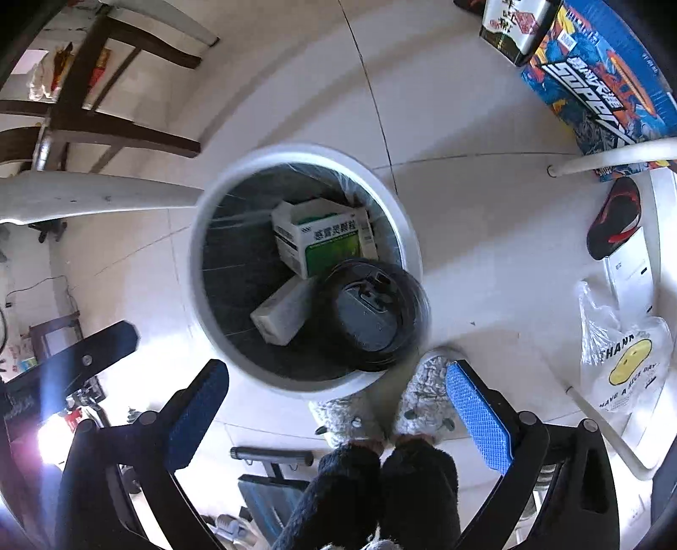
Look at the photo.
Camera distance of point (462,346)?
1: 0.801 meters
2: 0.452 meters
2: 0.452 meters
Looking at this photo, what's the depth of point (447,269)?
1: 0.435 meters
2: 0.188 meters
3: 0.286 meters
1: 0.435 meters
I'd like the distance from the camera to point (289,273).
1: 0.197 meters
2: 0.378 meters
2: 0.378 meters
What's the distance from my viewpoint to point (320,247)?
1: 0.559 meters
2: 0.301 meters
2: 0.301 meters
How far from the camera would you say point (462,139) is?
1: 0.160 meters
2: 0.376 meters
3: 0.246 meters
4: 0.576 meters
2: 0.376 meters
